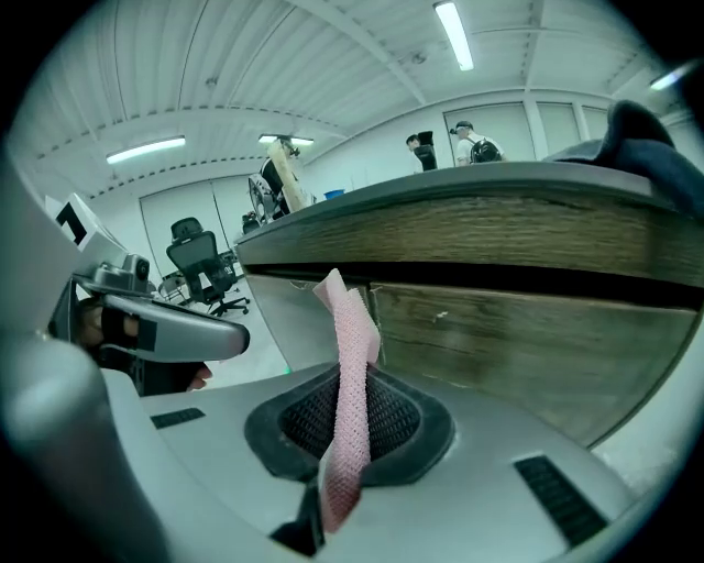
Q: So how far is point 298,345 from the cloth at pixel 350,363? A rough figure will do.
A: 32 centimetres
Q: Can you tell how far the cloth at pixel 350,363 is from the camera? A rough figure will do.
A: 9 centimetres
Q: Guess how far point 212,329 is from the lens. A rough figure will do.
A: 9 centimetres
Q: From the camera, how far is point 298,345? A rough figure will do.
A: 37 centimetres
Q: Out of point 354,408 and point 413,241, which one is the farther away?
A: point 413,241
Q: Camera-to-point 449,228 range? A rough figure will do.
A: 10 centimetres
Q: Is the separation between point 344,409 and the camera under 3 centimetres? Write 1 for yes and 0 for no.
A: 0
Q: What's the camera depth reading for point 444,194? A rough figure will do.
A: 10 centimetres
